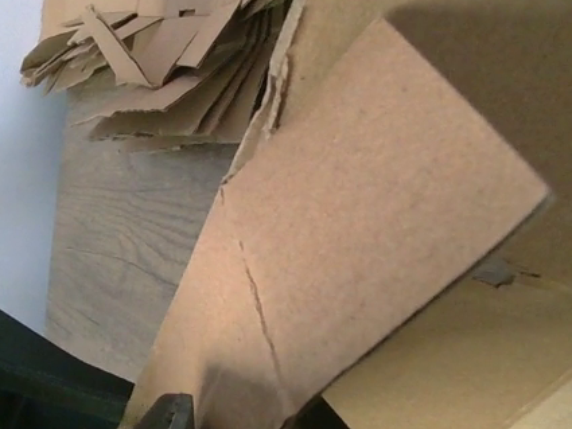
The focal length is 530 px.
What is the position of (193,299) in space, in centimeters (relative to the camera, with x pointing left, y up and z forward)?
(1.8, -1.7, 10.2)

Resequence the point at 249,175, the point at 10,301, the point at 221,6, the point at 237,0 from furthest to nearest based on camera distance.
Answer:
the point at 10,301, the point at 221,6, the point at 237,0, the point at 249,175

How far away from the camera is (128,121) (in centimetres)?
31.0

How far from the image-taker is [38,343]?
131 millimetres

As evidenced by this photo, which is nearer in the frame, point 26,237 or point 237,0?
point 237,0

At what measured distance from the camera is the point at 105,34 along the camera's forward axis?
298 millimetres

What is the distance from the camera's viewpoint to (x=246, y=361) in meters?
0.083

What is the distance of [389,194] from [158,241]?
1.068 feet

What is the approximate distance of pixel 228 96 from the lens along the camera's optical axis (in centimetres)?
27.2

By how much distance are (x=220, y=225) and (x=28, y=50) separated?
660 mm

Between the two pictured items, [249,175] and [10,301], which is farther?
[10,301]

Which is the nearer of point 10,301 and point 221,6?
point 221,6

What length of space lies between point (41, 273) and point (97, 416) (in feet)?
1.941

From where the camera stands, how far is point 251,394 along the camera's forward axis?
81 mm

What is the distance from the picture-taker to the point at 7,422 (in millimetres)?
151

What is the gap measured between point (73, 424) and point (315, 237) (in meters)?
0.117

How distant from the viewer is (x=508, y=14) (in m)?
0.074

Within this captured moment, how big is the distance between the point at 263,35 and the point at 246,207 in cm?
21.2

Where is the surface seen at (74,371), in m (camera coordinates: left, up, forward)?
(0.055, -0.041, 0.131)

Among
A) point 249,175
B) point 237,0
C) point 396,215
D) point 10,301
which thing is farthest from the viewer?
point 10,301

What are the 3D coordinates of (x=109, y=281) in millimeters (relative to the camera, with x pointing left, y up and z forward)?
(154, -59, 444)

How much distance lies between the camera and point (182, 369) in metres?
0.103

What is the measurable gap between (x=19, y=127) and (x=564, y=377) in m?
0.654
